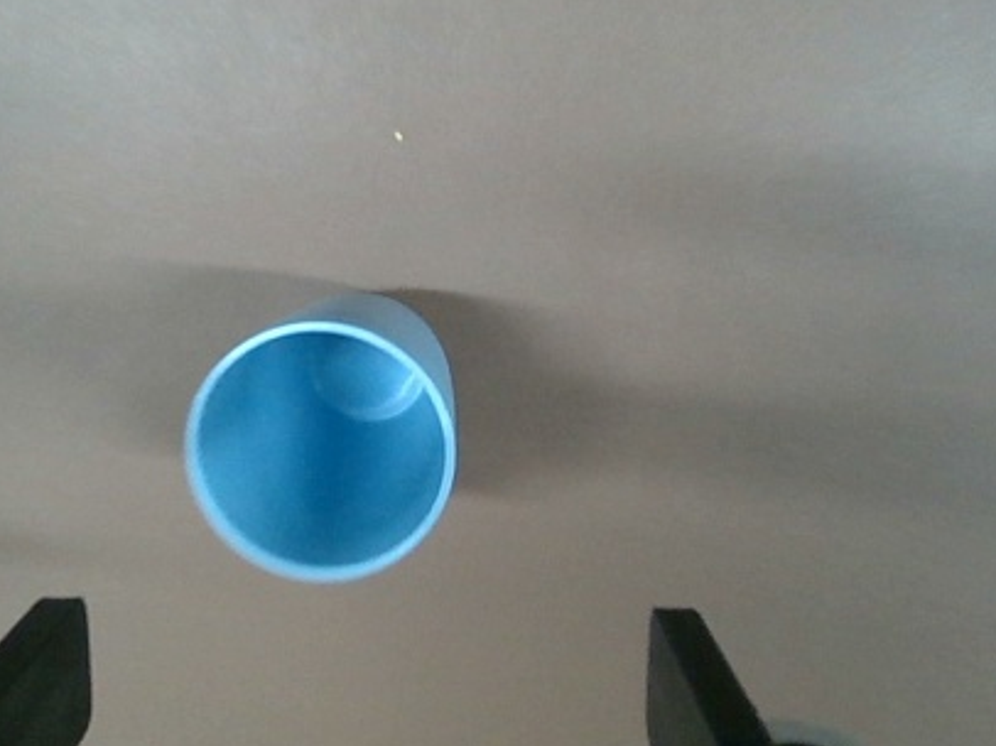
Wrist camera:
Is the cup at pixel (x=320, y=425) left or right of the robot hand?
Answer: left
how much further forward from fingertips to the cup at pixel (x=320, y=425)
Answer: about 20.3 centimeters
